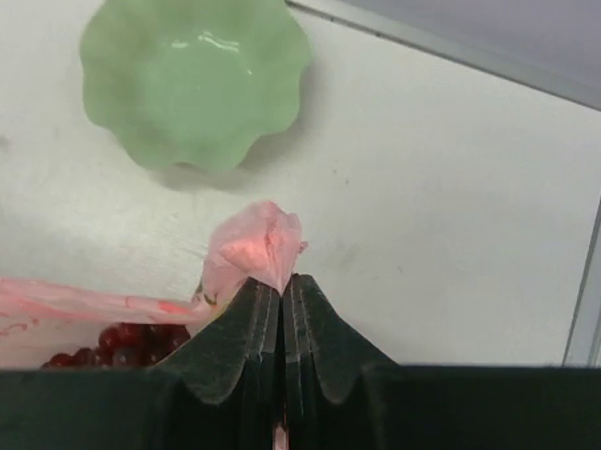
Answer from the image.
Which is farther from the spot the photo was taken from, the surface at (x=363, y=353) or the surface at (x=23, y=167)?
The surface at (x=23, y=167)
Are the camera and the surface at (x=541, y=222) separated by more than 810 millimetres? Reply YES or NO.
NO
For this image, determine the depth of the surface at (x=107, y=29). No need to be exact. Say it as you would aloud.
Five hundred nineteen millimetres
Can you estimate how far the surface at (x=107, y=29) is from the surface at (x=559, y=344)? No need to be exact. Say it as you would aloud.
Five hundred fifty-four millimetres
does the surface at (x=257, y=132) exceed 300 millimetres in distance from the camera
Reply YES or NO.
YES
How much distance lies between the surface at (x=23, y=167) and the surface at (x=541, y=222), point to point? No need to be exact. Say it as you would aloud.
Five hundred forty-six millimetres
How far is the surface at (x=500, y=357) away from the surface at (x=257, y=132)? No need to be exact. Say it as you would aloud.
Three hundred twenty-six millimetres
